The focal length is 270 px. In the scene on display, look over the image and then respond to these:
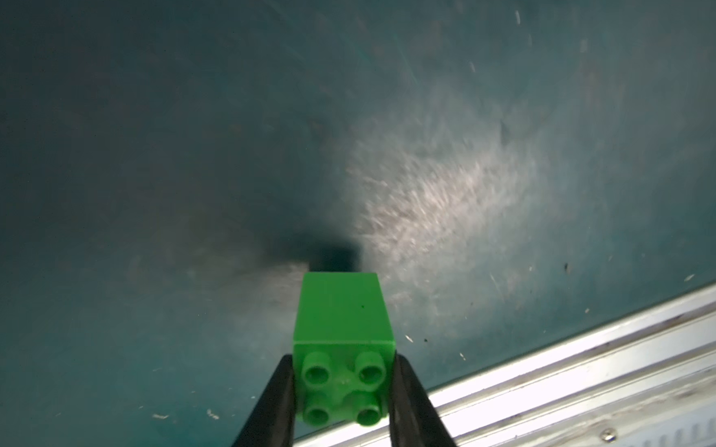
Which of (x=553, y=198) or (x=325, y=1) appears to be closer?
(x=325, y=1)

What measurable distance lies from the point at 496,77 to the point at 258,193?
0.104 m

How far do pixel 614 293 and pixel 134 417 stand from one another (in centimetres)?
26.4

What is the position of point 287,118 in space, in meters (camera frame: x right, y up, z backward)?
(-0.028, 0.038, -0.104)

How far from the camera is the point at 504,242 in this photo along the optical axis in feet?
0.440

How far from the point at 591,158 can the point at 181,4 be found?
171 mm

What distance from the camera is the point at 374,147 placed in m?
0.112

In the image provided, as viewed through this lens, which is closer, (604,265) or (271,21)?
(271,21)

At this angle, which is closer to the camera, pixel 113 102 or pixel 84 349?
pixel 113 102

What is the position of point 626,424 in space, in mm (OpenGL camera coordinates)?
(171, -121, -188)

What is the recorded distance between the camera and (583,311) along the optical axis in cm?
15.4

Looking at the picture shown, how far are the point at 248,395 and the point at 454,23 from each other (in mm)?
188

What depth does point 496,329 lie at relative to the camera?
15.1cm

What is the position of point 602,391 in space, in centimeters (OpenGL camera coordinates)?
(14.7, -9.6, -17.7)

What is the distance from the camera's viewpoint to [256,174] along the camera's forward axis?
110 mm

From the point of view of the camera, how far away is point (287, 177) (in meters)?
0.112

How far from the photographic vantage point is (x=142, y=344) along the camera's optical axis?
129 mm

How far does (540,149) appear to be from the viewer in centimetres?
12.1

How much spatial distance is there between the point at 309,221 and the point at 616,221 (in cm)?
14.5

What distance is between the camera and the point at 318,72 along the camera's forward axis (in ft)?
0.331

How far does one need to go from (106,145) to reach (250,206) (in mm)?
57
